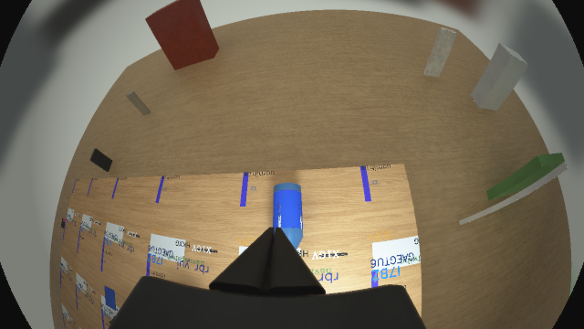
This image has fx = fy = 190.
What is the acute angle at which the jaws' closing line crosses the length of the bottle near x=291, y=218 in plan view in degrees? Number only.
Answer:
89
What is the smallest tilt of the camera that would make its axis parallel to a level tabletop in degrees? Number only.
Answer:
62
